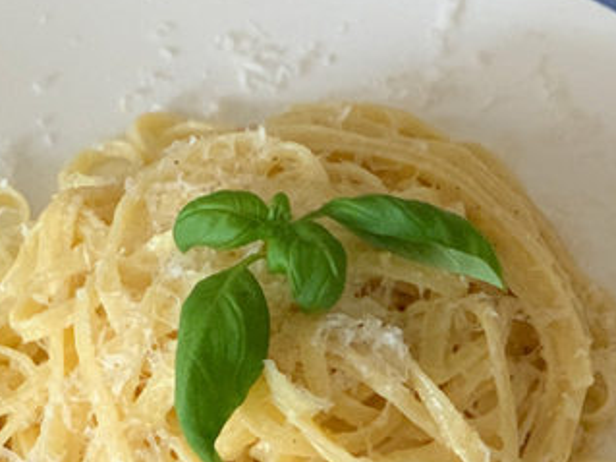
<question>How much distance separates the camera from the fresh basil leaf located at (217,354), in millimetres? A rough figure will do. Format: JSON</question>
<answer>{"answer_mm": 565}</answer>
<question>distance from camera to the basil sprig garnish, in millimetres? A rough figure will do. Format: JSON</question>
<answer>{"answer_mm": 575}</answer>
<question>Estimate the camera's range to pixel (84,240). Use millimetres. A rough figure will do. Format: JSON</question>
<answer>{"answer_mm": 611}</answer>
